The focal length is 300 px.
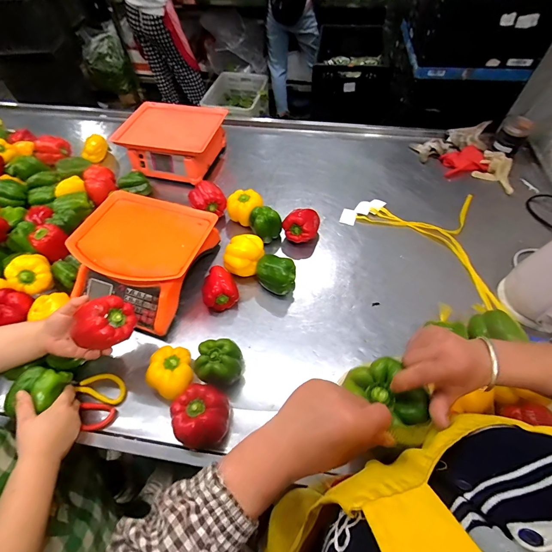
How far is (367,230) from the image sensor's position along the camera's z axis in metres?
0.817

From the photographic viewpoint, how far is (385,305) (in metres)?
0.686

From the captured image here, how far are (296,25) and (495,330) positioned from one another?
2348mm

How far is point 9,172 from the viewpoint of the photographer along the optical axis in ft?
2.978

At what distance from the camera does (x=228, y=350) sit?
1.816 ft

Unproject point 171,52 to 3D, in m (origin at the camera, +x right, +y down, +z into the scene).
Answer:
(-0.804, -1.719, 2.287)

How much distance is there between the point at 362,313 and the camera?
676mm

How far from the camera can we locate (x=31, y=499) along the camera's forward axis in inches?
15.44

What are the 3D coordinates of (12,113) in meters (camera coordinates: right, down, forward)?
(-1.042, -0.643, 1.174)

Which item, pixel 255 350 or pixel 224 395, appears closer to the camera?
pixel 224 395

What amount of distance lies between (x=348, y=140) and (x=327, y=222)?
396 mm

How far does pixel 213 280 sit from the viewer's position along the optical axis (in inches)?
26.01

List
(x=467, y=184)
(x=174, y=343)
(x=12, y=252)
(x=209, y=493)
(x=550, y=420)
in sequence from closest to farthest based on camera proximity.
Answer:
(x=209, y=493), (x=550, y=420), (x=174, y=343), (x=12, y=252), (x=467, y=184)

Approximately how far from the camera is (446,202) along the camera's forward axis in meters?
0.866

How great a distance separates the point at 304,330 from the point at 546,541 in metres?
0.500

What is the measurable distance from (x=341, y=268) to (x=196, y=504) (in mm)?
593

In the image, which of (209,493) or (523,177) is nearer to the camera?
(209,493)

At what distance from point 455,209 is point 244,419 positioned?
2.583ft

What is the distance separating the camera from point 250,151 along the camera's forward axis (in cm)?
104.4

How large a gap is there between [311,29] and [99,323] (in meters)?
2.390

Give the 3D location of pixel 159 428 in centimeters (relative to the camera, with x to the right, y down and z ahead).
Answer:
(-21.3, 27.7, 54.1)

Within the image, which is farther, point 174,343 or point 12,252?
point 12,252

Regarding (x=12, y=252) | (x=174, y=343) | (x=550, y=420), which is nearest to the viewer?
(x=550, y=420)
